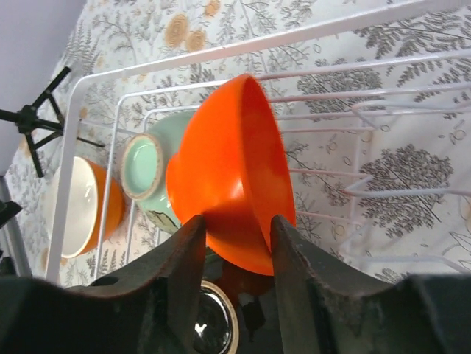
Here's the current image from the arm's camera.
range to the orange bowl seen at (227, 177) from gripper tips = 2.6 cm
